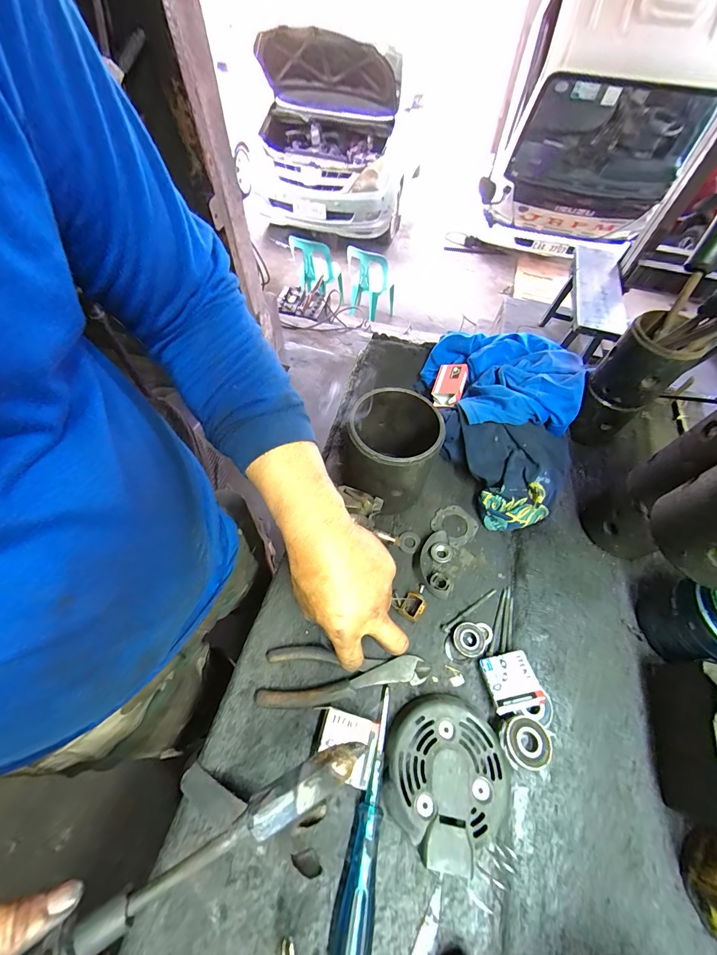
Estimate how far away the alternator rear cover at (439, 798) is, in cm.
31.8
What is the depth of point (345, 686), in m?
0.36
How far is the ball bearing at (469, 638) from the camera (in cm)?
38.4
